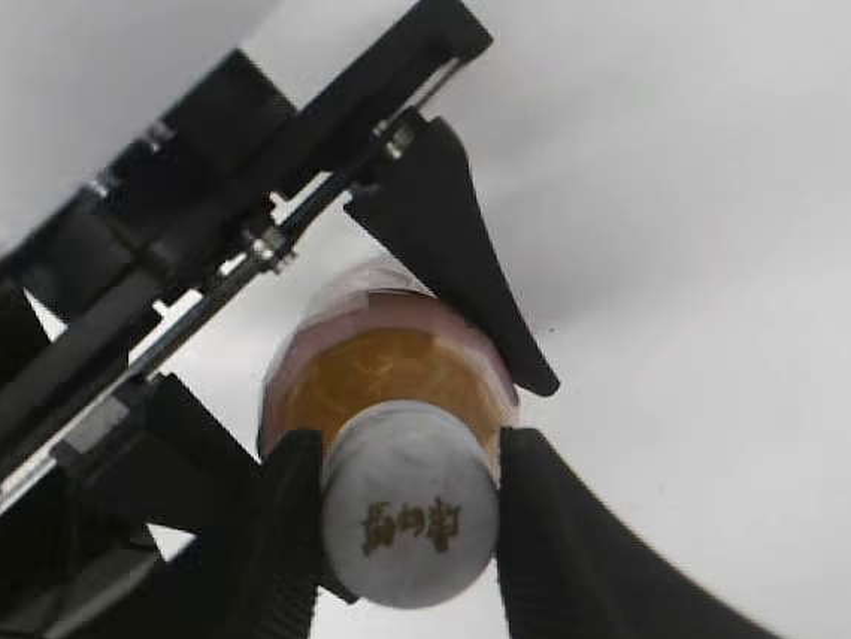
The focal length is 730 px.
### Estimate the sideways and vertical offset of the white cap near (409,521) from the gripper's line of sight.
Left by 0.1 cm; down by 0.1 cm.

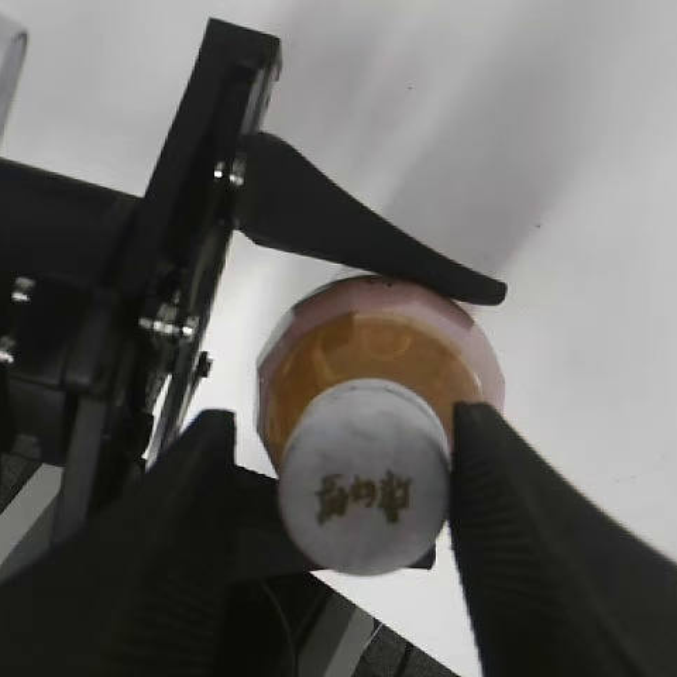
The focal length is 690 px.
### Estimate the sideways and vertical offset of the cap near (363,491) from the gripper's line of sight.
Right by 0.3 cm; down by 0.1 cm.

